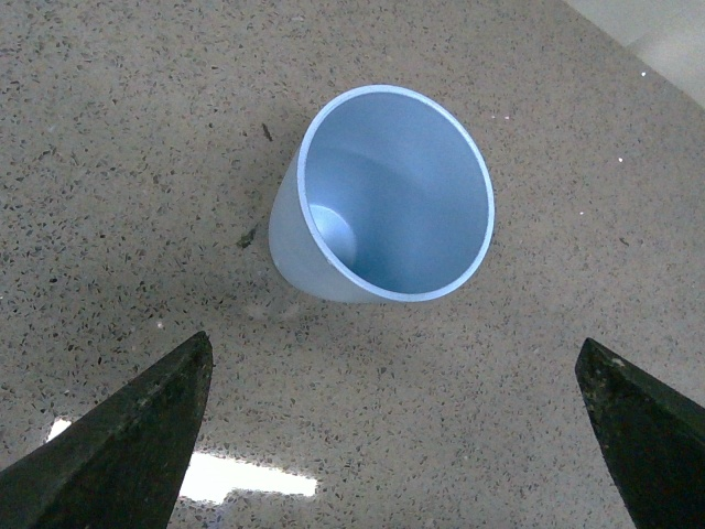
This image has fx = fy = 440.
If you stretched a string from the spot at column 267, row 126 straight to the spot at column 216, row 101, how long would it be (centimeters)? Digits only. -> 3.0
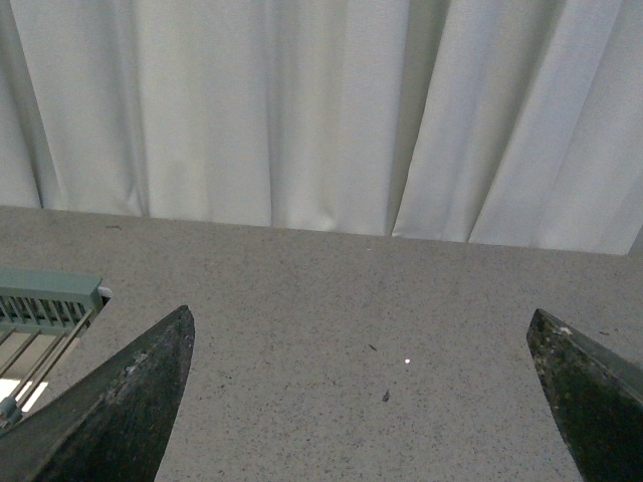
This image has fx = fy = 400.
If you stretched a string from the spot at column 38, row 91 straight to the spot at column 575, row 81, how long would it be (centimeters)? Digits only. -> 72.1
